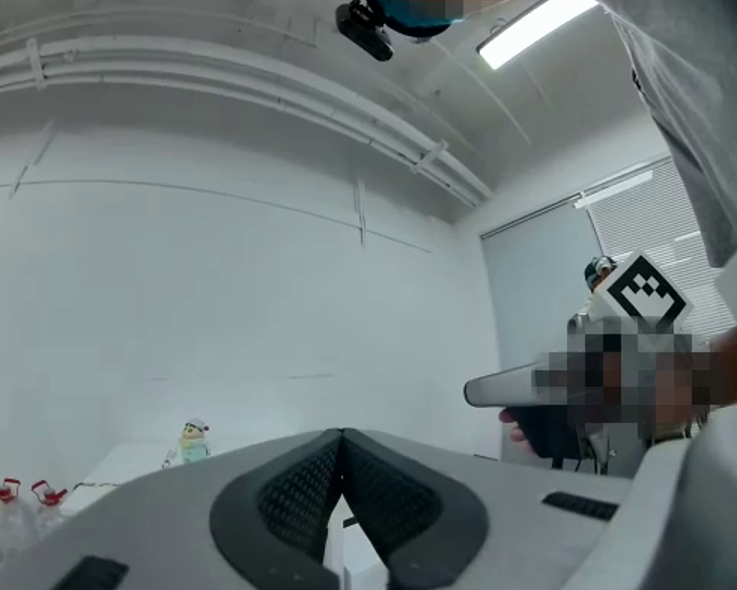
Which lies at a shorter distance from the camera: the cup at (197,447) or point (503,346)? Answer in a sentence. -> In this photo, of the cup at (197,447) and point (503,346), the one closer to the camera is the cup at (197,447).
In this picture, how far from the camera is point (488,339)? Answer in a sentence. -> The camera is separated from point (488,339) by 202.0 cm.
Find the depth of point (233,435). Answer in a sentence. -> Point (233,435) sits 84.2 cm from the camera.
Camera-wise, point (286,316) or point (229,334), which is closer? Answer in a sentence. -> In the comparison between point (286,316) and point (229,334), the closer to the camera is point (229,334).
Give the depth of point (253,408) relative to the camera. Answer in a sentence. -> Along the camera's viewing axis, point (253,408) is 93.9 cm out.
Depth to point (253,393), please. Answer in a sentence. -> From where the picture was taken, point (253,393) is about 96.2 cm away.
